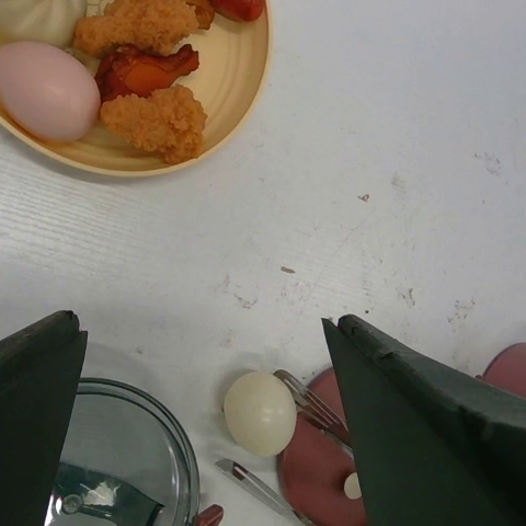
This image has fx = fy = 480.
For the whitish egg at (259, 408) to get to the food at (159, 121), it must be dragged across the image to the left.
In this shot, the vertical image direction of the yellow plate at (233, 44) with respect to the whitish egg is up.
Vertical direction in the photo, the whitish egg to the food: up.
